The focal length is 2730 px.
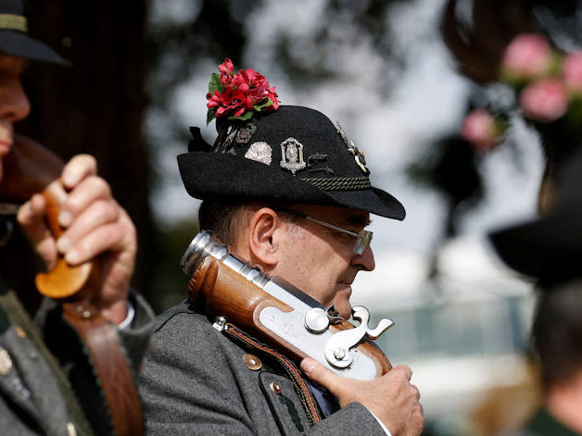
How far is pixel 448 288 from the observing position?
17649mm

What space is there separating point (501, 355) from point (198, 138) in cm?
7133

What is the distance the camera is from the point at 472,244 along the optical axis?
17.9 metres

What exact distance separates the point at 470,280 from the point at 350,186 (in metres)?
12.8

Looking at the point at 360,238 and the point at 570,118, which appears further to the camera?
the point at 360,238

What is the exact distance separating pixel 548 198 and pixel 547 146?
79mm

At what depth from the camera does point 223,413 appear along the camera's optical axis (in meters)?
6.87

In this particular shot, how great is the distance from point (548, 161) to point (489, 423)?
35231mm

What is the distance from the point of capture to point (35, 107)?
10774 millimetres

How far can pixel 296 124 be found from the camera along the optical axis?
7913 millimetres

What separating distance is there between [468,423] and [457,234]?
25.0 m

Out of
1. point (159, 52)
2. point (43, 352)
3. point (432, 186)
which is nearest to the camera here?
point (43, 352)

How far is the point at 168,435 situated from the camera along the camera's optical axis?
674cm

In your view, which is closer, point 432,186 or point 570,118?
point 570,118

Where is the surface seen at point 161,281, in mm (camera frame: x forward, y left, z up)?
(41930, 1988, -983)

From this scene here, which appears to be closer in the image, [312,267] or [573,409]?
[573,409]

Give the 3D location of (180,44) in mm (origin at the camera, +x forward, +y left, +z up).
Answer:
(24614, 1000, 1565)

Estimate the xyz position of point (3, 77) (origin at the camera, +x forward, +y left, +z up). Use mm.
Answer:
(5157, 544, 266)

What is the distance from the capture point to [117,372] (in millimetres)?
5231

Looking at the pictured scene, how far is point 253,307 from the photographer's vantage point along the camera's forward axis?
287 inches

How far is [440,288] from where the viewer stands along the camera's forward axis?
17.7m

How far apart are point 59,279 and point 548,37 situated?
1.23 meters

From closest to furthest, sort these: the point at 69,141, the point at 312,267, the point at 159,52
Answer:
the point at 312,267 → the point at 69,141 → the point at 159,52
